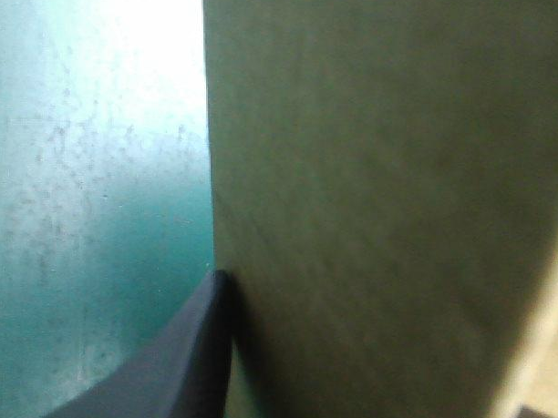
As for point (x=126, y=213) and point (x=222, y=307), the farther away is point (x=126, y=213).
Between point (x=203, y=214) and point (x=198, y=331), the more distant from the lens is point (x=203, y=214).
The depth of point (x=117, y=211) is 277 millimetres.
The distance between the lens and point (x=108, y=370) is 266 millimetres.
Point (x=43, y=344) appears at a camera distance of 253 millimetres.
